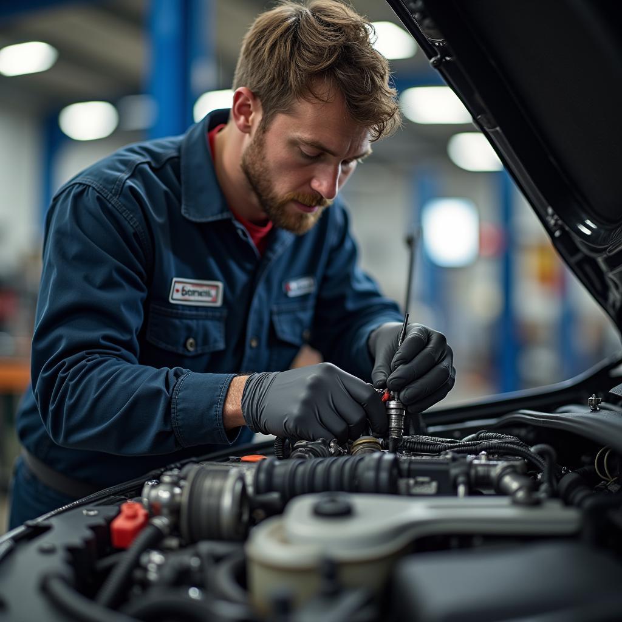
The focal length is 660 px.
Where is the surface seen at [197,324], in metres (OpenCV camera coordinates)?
(-0.25, 0.03, 1.42)

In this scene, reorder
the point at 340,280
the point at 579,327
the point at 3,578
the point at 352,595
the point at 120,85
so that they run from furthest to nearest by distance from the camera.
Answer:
the point at 579,327 > the point at 120,85 > the point at 340,280 > the point at 3,578 > the point at 352,595

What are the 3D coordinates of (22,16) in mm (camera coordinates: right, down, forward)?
(-1712, -1748, 3914)

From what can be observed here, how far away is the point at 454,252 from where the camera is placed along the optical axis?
11203 millimetres

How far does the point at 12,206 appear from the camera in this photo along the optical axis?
8508 mm

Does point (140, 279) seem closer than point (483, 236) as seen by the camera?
Yes

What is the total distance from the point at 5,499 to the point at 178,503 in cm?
374

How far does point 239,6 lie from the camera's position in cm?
523

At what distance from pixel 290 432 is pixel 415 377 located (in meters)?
0.29

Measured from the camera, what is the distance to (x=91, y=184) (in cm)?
129

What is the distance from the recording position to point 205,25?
10.1 ft

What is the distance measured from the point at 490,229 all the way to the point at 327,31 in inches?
425

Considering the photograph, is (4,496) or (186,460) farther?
(4,496)

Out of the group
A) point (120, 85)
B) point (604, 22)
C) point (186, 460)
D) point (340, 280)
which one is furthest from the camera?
point (120, 85)

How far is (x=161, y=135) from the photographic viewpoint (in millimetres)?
2912

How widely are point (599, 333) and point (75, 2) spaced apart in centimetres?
946

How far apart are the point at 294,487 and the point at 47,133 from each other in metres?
8.88

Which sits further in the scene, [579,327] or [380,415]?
[579,327]

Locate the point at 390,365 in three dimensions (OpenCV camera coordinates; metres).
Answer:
(0.15, 0.10, 1.25)

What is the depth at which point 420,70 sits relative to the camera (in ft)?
21.9

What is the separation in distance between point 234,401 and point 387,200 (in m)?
12.6

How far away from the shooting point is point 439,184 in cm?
1195

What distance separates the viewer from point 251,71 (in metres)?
1.43
